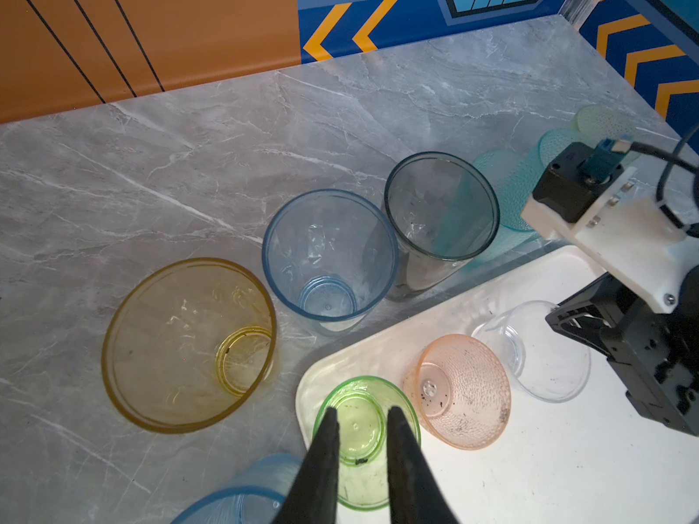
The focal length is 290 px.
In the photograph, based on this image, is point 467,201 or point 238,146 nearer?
point 467,201

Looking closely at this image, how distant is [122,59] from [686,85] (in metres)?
0.89

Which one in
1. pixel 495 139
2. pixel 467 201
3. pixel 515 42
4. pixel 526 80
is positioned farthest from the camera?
pixel 515 42

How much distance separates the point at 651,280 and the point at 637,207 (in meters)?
0.04

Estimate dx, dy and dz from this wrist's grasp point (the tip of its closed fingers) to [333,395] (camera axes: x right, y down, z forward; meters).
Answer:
(-0.015, 0.037, 0.110)

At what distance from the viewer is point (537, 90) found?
0.47 meters

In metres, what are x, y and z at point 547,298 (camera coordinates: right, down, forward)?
(0.232, 0.040, 0.332)

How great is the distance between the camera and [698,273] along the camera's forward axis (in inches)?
5.72

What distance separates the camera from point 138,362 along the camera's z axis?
6.49 inches

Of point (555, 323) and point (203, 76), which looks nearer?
point (555, 323)

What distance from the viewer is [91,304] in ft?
0.97

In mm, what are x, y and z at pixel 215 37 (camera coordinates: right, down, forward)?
(-177, -278, 394)

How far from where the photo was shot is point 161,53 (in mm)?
386

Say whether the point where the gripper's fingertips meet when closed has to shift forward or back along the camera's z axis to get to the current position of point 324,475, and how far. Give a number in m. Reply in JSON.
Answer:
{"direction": "back", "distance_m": 0.027}

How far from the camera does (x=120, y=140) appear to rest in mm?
363

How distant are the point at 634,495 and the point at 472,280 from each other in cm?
23.4

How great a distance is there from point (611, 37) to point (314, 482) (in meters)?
0.86

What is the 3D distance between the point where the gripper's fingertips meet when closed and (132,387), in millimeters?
128

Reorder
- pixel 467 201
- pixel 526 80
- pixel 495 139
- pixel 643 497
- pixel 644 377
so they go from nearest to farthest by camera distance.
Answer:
pixel 644 377 < pixel 467 201 < pixel 643 497 < pixel 495 139 < pixel 526 80

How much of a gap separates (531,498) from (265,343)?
0.907 feet

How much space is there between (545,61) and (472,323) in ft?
1.62

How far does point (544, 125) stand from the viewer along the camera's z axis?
0.44m

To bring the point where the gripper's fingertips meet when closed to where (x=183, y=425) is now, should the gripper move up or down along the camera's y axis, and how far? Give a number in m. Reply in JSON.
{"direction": "down", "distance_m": 0.024}

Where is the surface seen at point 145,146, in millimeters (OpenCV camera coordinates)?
(-243, -129, 363)

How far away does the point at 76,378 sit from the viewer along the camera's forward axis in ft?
0.89

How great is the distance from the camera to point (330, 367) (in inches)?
11.26

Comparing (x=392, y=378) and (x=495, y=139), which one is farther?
(x=495, y=139)
